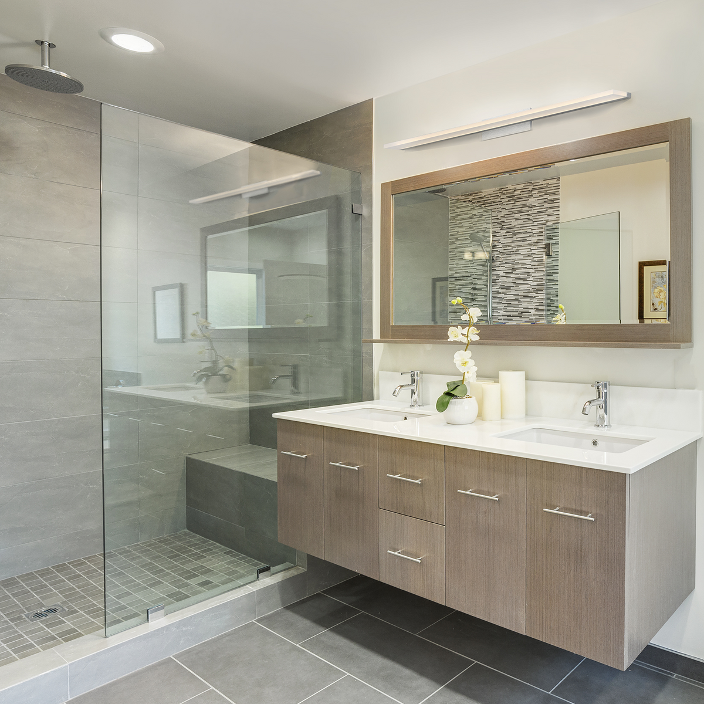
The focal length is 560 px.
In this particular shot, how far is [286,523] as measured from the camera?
7.64 feet

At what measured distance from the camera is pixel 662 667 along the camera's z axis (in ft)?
6.31

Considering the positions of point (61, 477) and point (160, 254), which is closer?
point (160, 254)

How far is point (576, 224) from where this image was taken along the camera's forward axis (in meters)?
2.06

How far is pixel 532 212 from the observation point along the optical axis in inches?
86.0

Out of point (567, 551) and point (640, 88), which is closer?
point (567, 551)

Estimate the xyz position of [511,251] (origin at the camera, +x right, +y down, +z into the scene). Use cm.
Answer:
(64, -40, 224)

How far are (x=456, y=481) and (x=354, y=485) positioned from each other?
45 centimetres

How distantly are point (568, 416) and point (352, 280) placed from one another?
1.22 metres

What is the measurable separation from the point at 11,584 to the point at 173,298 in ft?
5.28

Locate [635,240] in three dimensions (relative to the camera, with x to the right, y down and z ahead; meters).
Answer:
(0.98, -0.38, 1.93)

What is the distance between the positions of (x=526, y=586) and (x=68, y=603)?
6.23 feet

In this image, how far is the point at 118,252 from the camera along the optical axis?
6.36 ft

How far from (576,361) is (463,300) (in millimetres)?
536

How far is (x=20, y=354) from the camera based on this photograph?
2.64 m

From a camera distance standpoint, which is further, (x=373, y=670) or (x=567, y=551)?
(x=373, y=670)

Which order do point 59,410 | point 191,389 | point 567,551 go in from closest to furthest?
1. point 567,551
2. point 191,389
3. point 59,410

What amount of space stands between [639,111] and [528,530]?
4.87ft

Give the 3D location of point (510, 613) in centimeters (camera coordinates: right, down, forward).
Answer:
(46, 75, 162)

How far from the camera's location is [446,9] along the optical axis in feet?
6.53

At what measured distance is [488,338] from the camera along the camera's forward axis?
232 centimetres

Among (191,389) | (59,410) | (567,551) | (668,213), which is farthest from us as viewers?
(59,410)

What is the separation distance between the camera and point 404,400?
2691mm
